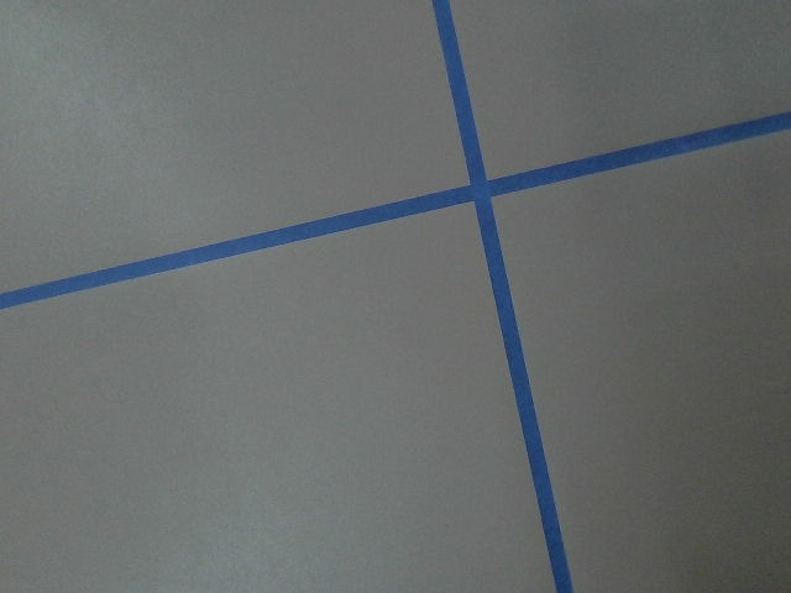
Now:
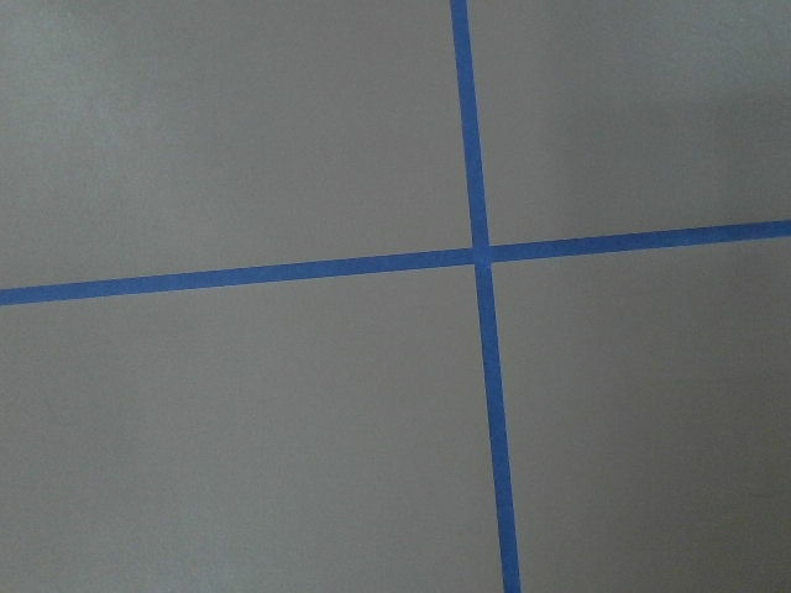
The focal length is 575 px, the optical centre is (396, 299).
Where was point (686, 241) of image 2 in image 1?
[686, 148]
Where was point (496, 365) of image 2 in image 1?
[507, 296]
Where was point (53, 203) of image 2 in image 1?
[68, 196]
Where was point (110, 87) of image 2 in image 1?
[103, 76]
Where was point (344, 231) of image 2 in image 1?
[343, 185]
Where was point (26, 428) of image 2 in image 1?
[77, 408]
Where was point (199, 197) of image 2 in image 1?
[202, 171]
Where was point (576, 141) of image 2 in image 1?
[562, 62]
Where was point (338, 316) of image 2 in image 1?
[348, 269]
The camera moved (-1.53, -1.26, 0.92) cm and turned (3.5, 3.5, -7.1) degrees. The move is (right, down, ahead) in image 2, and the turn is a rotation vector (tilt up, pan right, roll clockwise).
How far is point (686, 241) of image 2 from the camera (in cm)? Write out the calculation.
Match in image 1: (686, 148)
Lens distortion: small
Corrected for the turn = (686, 148) rotated by (-3.5, -3.5, 7.1) degrees = (654, 222)
Shift in x = 654 - 686 = -32 px
Pixels from centre = 654 - 396 = 258 px
Depth = (focal length * move right - pixels from centre * move ahead) / shift = (575 * (-1.53) - 258 * 0.92) / (-32) = (-879.75 - 237.36) / (-32) = -1117.11 / (-32) = 34.9 cm
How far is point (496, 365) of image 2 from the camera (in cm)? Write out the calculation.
Match in image 1: (507, 296)
Lens distortion: small
Corrected for the turn = (507, 296) rotated by (-3.5, -3.5, 7.1) degrees = (469, 342)
Shift in x = 469 - 496 = -27 px
Pixels from centre = 469 - 396 = 73 px
Depth = (focal length * move right - pixels from centre * move ahead) / shift = (575 * (-1.53) - 73 * 0.92) / (-27) = (-879.75 - 67.16) / (-27) = -946.91 / (-27) = 35.1 cm
